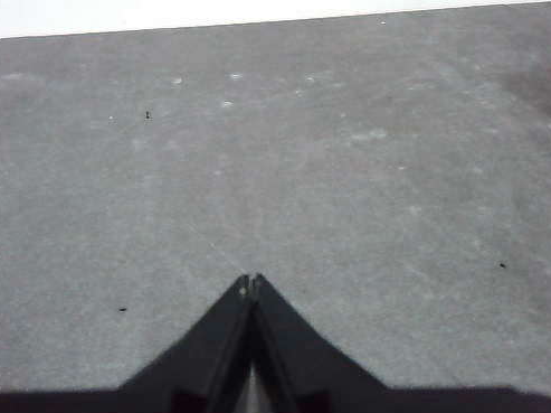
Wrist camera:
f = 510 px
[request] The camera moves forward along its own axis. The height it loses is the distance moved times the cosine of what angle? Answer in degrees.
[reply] 54
